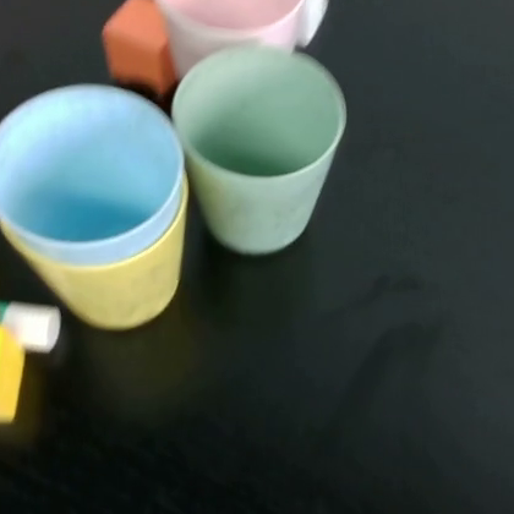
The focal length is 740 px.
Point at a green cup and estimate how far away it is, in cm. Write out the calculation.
Pixel: (258, 152)
Opposite edges: (238, 48), (298, 237)
Apparent span = sqrt((298 - 238)^2 + (237 - 48)^2) = 198 px
Physical span: about 10.3 cm
Distance = focal length * physical span / apparent span = 740 * 10.3 / 198 = 38.5 cm
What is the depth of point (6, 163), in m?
0.302
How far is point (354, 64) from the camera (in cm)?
46.9
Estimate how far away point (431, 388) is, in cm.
37.7
